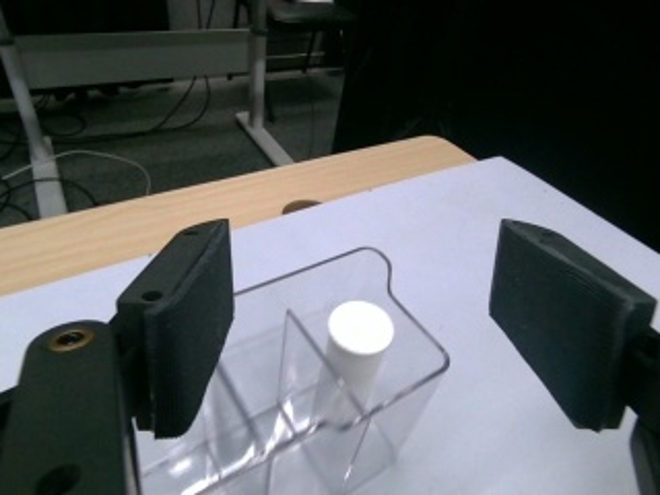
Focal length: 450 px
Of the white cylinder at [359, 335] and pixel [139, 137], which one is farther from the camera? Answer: pixel [139, 137]
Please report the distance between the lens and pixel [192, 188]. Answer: 41.7 centimeters
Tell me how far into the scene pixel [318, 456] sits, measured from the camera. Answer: 14.9 centimeters
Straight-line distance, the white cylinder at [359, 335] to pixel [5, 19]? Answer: 142.3 centimeters
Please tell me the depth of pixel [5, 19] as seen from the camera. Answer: 114.7 centimeters
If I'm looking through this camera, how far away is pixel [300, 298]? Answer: 19.0 centimeters
